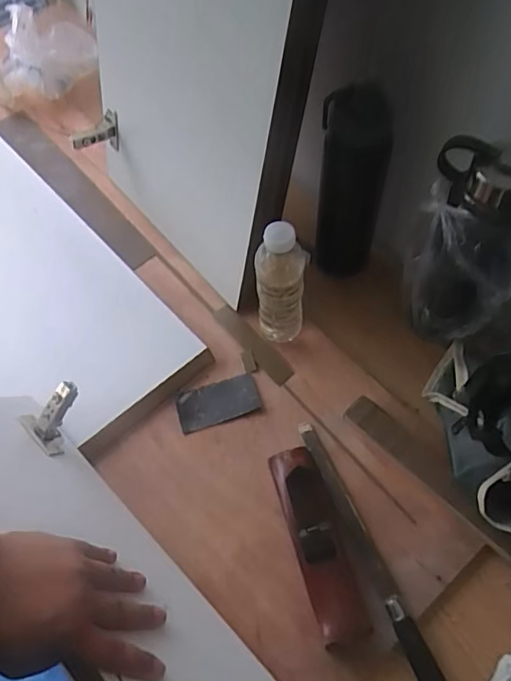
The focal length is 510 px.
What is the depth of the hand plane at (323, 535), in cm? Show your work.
Endpoints: (288, 449), (349, 641)
Real size: about 20.6 cm
Size in the image = sqrt((349 - 288)^2 + (641 - 449)^2) = 201 px
Depth = focal length * real size / size in the image = 510 * 20.6 / 201 = 52.3 cm
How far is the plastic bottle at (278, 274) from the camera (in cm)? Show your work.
Endpoints: (284, 221), (273, 341)
Real size: about 14.2 cm
Size in the image = sqrt((284 - 273)^2 + (341 - 221)^2) = 121 px
Depth = focal length * real size / size in the image = 510 * 14.2 / 121 = 59.9 cm
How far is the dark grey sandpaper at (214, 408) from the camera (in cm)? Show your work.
Endpoints: (178, 415), (258, 390)
Real size: about 10.4 cm
Size in the image = sqrt((258 - 178)^2 + (415 - 390)^2) = 84 px
Depth = focal length * real size / size in the image = 510 * 10.4 / 84 = 63.1 cm
